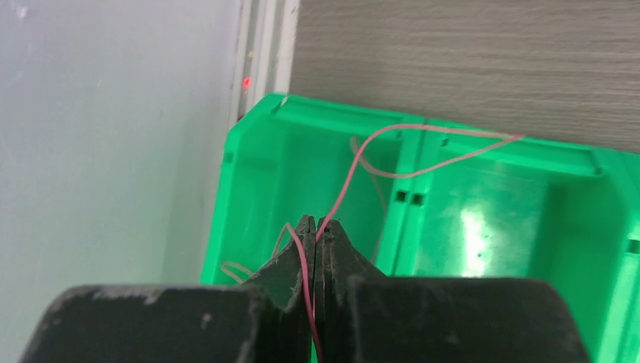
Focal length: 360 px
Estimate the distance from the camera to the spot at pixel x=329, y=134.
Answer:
26.9 centimetres.
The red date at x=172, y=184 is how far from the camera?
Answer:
Not in the image.
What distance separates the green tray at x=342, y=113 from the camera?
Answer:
25.9 centimetres.
